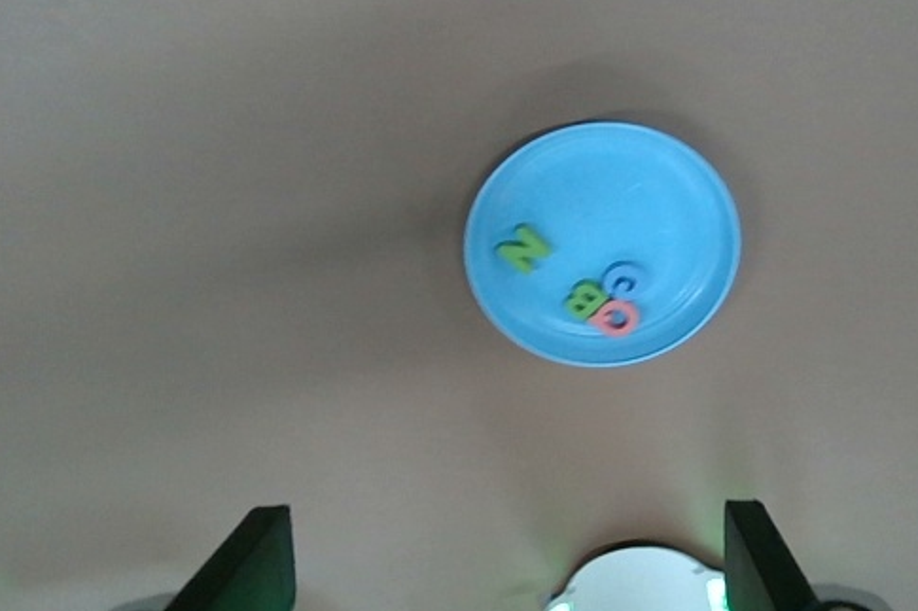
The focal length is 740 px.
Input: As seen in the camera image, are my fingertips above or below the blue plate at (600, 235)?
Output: In the camera image, the fingertips are below the blue plate at (600, 235).
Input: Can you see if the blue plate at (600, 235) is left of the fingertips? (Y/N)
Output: N
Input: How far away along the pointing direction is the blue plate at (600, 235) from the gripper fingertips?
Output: 15.4 inches in the pointing direction.
